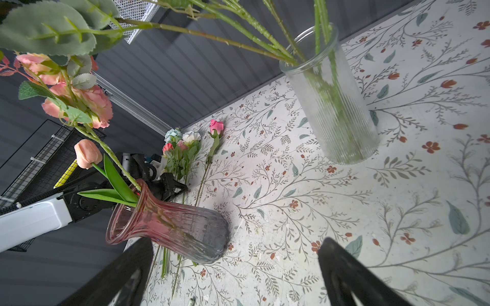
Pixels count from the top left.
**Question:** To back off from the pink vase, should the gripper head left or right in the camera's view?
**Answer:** right

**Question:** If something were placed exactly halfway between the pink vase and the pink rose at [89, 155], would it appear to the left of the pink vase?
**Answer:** yes

